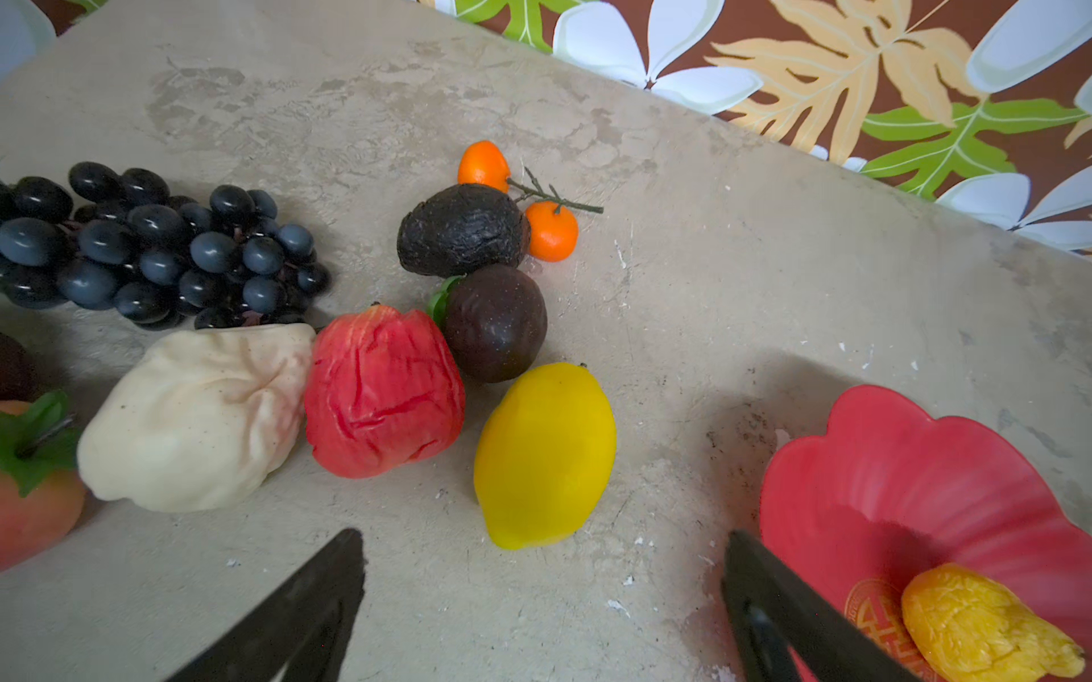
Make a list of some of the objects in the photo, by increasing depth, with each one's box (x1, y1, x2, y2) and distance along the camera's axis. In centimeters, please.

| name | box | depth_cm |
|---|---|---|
| white wrinkled fruit | [77, 323, 316, 512] | 14.4 |
| red wrinkled fruit | [304, 305, 465, 478] | 15.5 |
| yellow wrinkled fruit | [474, 363, 617, 550] | 16.8 |
| black grape bunch | [0, 161, 330, 331] | 18.0 |
| black avocado | [442, 264, 548, 383] | 19.1 |
| black avocado | [397, 184, 530, 277] | 21.5 |
| red flower-shaped bowl | [760, 386, 1092, 681] | 25.2 |
| orange cherry tomato | [457, 140, 511, 193] | 25.6 |
| orange cherry tomato | [525, 201, 579, 262] | 26.2 |

